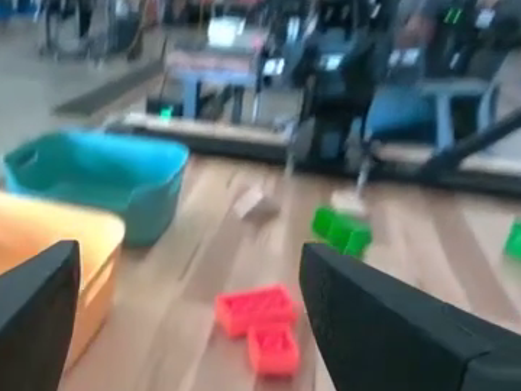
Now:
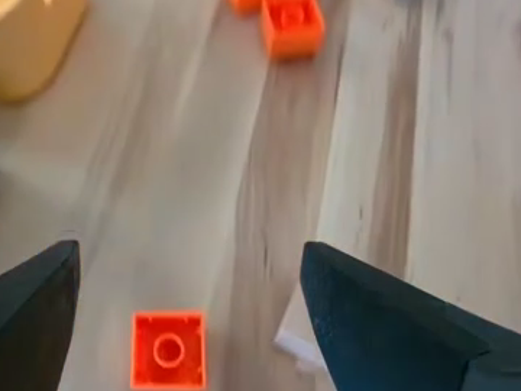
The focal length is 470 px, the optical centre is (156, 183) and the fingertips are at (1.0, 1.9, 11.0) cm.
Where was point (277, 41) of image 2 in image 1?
[261, 360]
